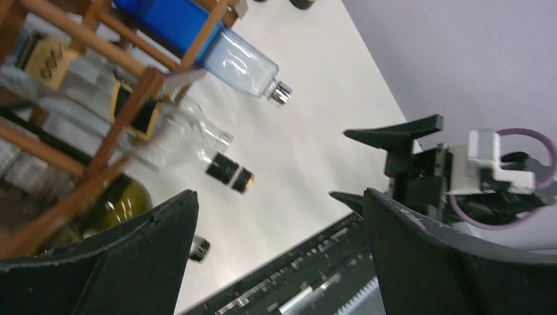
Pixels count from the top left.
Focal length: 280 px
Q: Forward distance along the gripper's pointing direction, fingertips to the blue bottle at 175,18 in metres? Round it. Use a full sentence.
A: The forward offset of the blue bottle at 175,18 from the gripper's fingertips along the tool axis is 0.27 m.
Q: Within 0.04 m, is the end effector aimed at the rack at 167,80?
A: No.
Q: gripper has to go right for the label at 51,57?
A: No.
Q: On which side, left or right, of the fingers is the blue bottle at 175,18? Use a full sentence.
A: Compared with the jaws, the blue bottle at 175,18 is off to the left.
